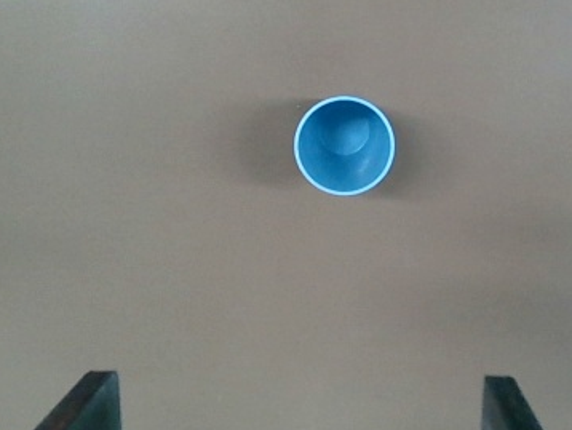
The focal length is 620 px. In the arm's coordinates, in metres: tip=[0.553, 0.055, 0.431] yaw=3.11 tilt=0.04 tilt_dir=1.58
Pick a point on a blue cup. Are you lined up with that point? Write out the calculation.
Blue cup: pixel (345, 146)
Going straight down, the gripper lands at: (330, 166)
Error right in the picture ≈ 0.015 m
Error up in the picture ≈ 0.011 m
Picture right, in the arm's axes = (cos(yaw), sin(yaw)) = (cos(3.11), sin(3.11)) = (-1.000, 0.032)
Picture up, in the arm's axes = (-sin(yaw), cos(yaw)) = (-0.032, -1.000)
Move = error right · picture right + error up · picture up = 0.015 · (-1.000, 0.032) + 0.011 · (-0.032, -1.000) = (-0.015, -0.011) m
Goal = tip + move = (0.553, 0.055) + (-0.015, -0.011) = (0.538, 0.044) m
Distance to move = √((-0.015)² + (-0.011)²) = 0.019 m
Lined up (within 0.02 m)? 0.019 < 0.02, so yes
